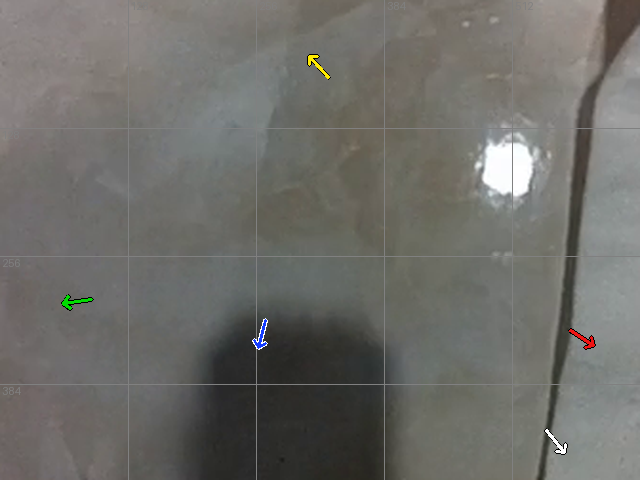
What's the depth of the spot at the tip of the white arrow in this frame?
Around 0.113 meters.
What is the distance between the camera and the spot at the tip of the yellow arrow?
Around 0.127 meters.
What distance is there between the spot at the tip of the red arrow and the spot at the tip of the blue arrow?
Around 0.065 meters.
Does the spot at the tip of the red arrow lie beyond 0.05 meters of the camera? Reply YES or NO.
YES.
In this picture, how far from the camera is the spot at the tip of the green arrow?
Around 0.131 meters.
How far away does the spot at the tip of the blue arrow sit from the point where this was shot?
Around 0.124 meters.
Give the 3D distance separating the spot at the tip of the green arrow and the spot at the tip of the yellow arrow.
Around 0.073 meters.
